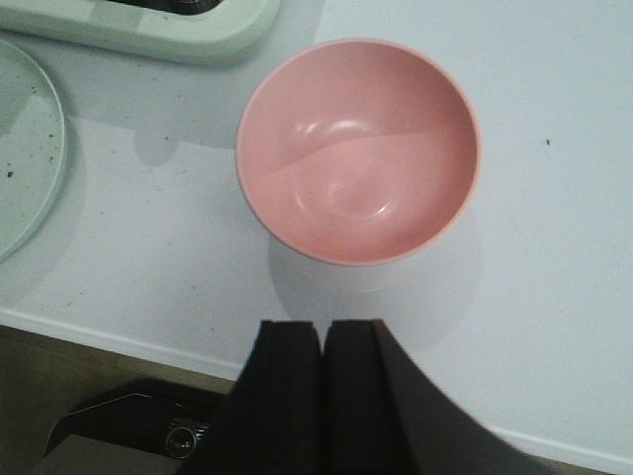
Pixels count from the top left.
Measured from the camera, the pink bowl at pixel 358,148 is 12.5 in away.
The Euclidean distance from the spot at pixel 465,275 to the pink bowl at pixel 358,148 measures 4.1 in.
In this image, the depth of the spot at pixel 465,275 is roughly 12.0 in.
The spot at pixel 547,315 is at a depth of 11.7 in.
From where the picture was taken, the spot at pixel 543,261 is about 12.0 in away.
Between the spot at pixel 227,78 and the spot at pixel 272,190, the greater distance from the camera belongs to the spot at pixel 227,78.
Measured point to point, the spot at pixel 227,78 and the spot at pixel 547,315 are 10.4 in apart.
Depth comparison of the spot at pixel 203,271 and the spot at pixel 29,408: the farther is the spot at pixel 29,408.
